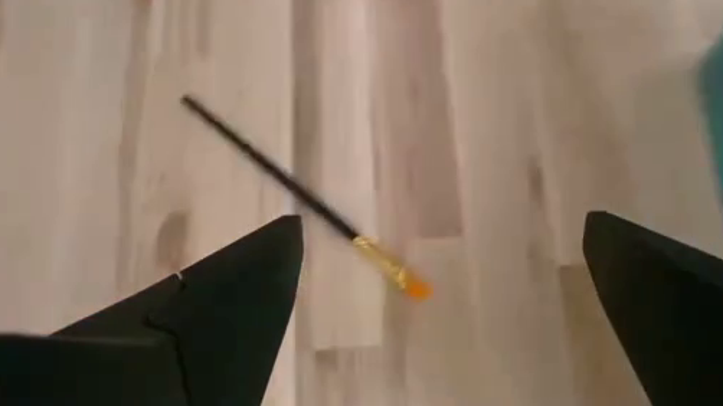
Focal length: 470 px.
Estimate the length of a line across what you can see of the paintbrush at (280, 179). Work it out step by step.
Physical size: about 17.6 cm
Opposite edges: (182, 101), (427, 296)
Size in the image = sqrt((427 - 182)^2 + (296 - 101)^2) = 313 px
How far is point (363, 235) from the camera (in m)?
0.24
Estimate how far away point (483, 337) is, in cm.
22.4
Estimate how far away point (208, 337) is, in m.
0.07
